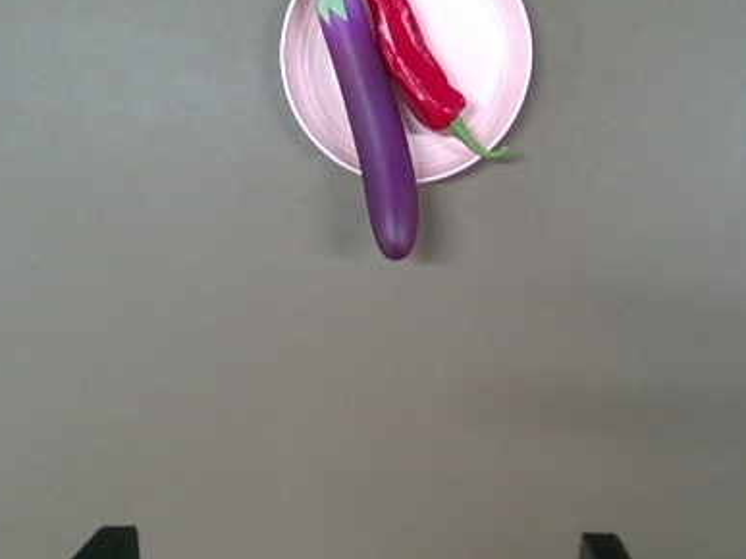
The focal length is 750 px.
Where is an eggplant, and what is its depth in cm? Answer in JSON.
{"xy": [373, 110], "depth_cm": 55.9}
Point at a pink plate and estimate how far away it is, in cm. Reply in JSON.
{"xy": [467, 4], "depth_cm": 59.3}
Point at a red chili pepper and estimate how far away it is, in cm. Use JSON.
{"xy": [428, 93], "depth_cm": 57.9}
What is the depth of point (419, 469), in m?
0.668
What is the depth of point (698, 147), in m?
0.617
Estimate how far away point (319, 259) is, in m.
0.640
